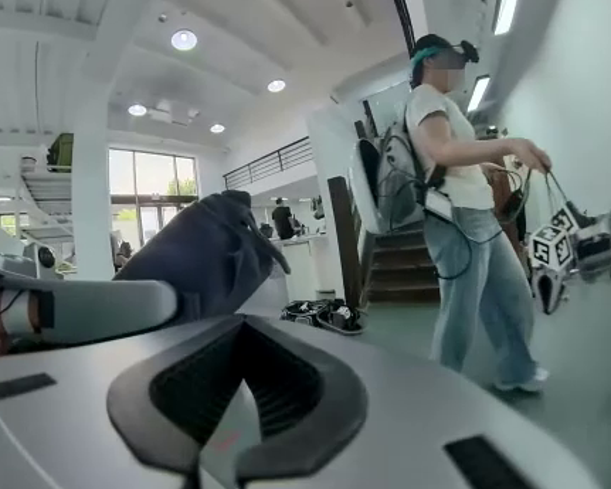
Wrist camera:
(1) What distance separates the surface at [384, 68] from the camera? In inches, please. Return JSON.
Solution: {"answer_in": 201.1}
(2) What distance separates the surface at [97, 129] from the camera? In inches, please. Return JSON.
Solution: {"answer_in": 38.7}
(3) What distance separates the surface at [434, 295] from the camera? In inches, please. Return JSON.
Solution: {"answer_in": 76.7}
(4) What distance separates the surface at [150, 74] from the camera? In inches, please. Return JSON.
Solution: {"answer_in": 141.9}
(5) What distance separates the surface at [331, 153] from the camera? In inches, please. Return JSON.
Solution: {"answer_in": 93.0}
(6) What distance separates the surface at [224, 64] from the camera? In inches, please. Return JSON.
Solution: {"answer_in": 173.3}
